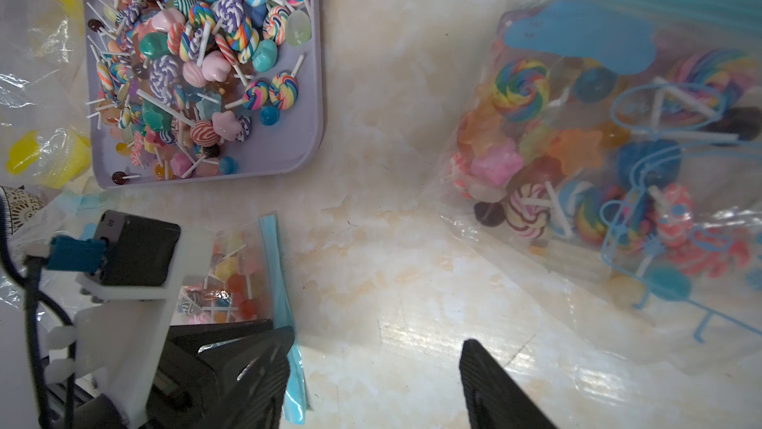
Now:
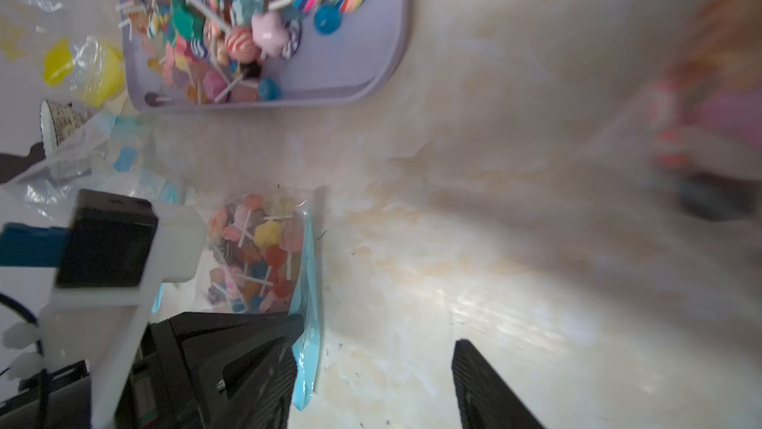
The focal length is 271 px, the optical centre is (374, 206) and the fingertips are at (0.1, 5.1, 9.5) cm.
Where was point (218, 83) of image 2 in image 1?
[184, 162]
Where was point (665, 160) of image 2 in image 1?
[463, 196]
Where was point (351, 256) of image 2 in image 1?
[302, 290]
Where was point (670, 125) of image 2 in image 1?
[459, 177]
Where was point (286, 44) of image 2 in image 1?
[240, 132]
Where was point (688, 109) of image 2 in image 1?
[468, 167]
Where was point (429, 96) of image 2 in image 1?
[343, 164]
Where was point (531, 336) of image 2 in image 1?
[430, 324]
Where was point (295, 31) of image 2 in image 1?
[246, 123]
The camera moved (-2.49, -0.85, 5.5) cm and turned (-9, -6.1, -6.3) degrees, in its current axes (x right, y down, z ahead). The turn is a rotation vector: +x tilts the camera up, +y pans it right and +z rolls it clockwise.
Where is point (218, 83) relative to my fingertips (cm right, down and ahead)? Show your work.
In image 1: (184, 162)
Lens distortion: small, but non-square pixels can throw off triangulation
Depth by eye ~ 22.3 cm
Right of the camera ~ -12.8 cm
Down from the camera ~ -9.5 cm
From the fingertips = (right, down, depth) - fingertips = (-12.8, -9.5, 22.3) - (0.1, 5.1, 9.5) = (-12.9, -14.6, 12.8) cm
Would closing now pinch that exact spot? no
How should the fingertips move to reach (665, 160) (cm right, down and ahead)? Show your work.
In image 1: (463, 196)
Lens distortion: small
Corrected for the turn = (463, 196) rotated by (9, 6.1, 6.3) degrees = (501, 164)
Parallax in x = 501 - 665 = -164 px
Pixels from centre = 501 - 374 = 127 px
Depth = (focal length * move right - pixels from centre * move ahead) / parallax = (271 * (-2.49) - 127 * 5.5) / (-164) = (-674.79 - 698.5) / (-164) = -1373.29 / (-164) = 8.4 cm
Right of the camera = (x - centre x) * depth / focal length = (665 - 374) * 8.4 / 271 = 9.0 cm
Down from the camera = (y - centre y) * depth / focal length = (160 - 206) * 8.4 / 271 = -1.4 cm
From the fingertips = (right, down, depth) - fingertips = (9.0, -1.4, 8.4) - (0.1, 5.1, 9.5) = (8.9, -6.5, -1.1) cm
Would closing now pinch that exact spot? no
